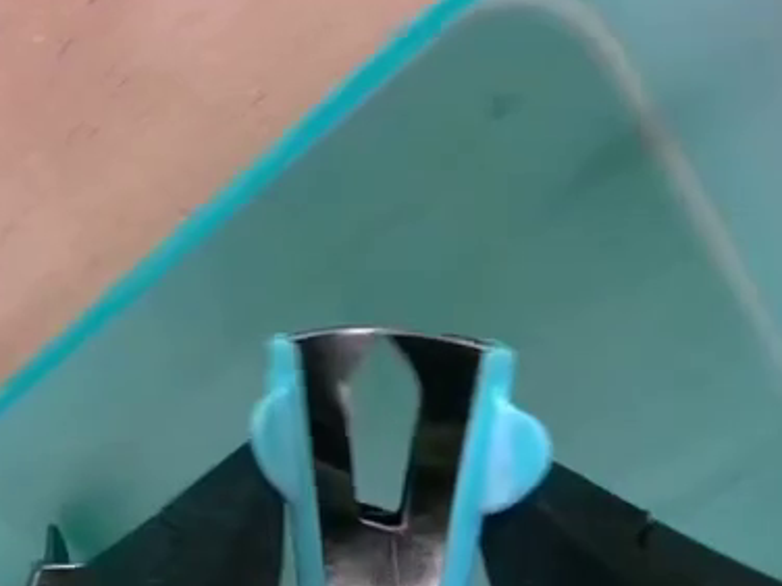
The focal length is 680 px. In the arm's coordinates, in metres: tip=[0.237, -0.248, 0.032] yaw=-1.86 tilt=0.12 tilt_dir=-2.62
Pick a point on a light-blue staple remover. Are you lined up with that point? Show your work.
Light-blue staple remover: at (383, 514)
Where the gripper would land: (375, 469)
Gap right in the picture: about -0.003 m
Gap up in the picture: about 0.012 m (measured parallel to the ground, though from here the point appears below the landing spot)
Picture right, in the arm's axes = (cos(yaw), sin(yaw)) = (cos(-1.86), sin(-1.86)) = (-0.285, -0.958)
Picture up, in the arm's axes = (-sin(yaw), cos(yaw)) = (0.958, -0.285)
Move = gap right * picture right + gap up * picture up = -0.003 * (-0.285, -0.958) + 0.012 * (0.958, -0.285) = (0.012, -0.001) m
New position = tip + move = (0.237, -0.248) + (0.012, -0.001) = (0.249, -0.249) m
Distance to move = sqrt(0.012^2 + (-0.001)^2) = 0.012 m
Lined up (within 0.02 m)? 0.012 < 0.02, so yes
